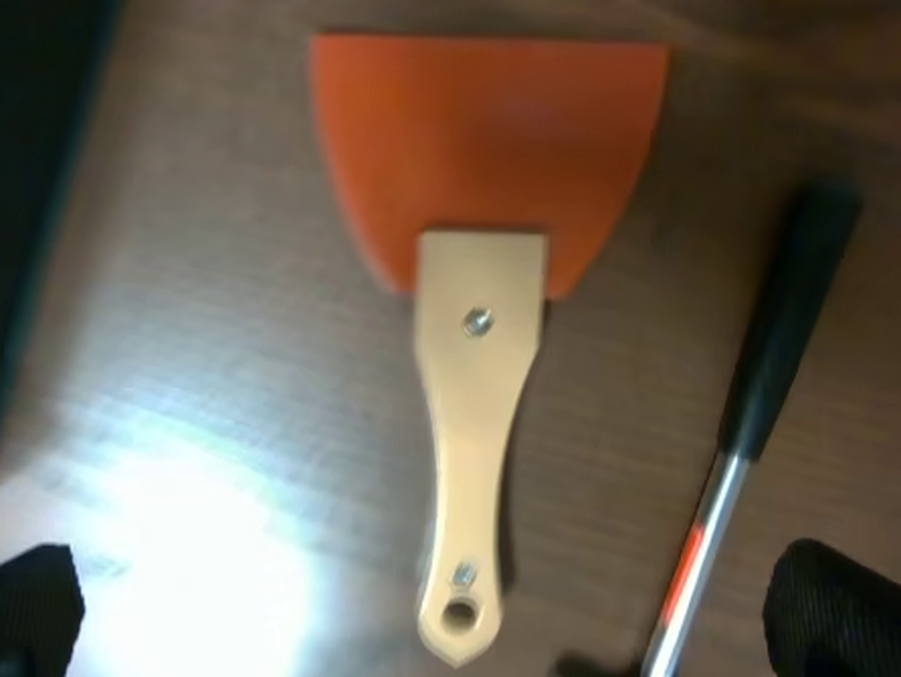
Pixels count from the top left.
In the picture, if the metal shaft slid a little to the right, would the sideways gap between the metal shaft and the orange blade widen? Yes
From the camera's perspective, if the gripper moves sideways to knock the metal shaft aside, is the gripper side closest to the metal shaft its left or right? Right
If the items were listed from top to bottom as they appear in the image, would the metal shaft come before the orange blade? No
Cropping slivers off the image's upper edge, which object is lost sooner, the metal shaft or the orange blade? The orange blade
